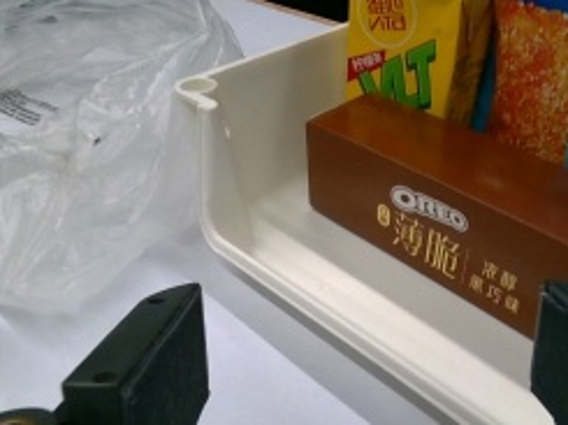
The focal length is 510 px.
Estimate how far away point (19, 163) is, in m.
0.22
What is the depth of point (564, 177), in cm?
21.5
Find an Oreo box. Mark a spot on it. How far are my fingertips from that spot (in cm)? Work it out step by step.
Where the fingertips would meet: pixel (368, 308), depth ≈ 11.2 cm
Oreo box: pixel (499, 233), depth ≈ 20.5 cm
Forward = object depth - fingertip depth = 20.5 - 11.2 = 9.3 cm
Right of the fingertips ≈ 6.1 cm
Down from the fingertips ≈ -2.5 cm
Distance = √(forward² + right² + down²) = √(9.3² + 6.1² + (-2.5)²) = 11.4 cm
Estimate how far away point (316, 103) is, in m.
0.29
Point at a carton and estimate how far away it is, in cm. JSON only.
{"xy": [411, 45], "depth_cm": 25.2}
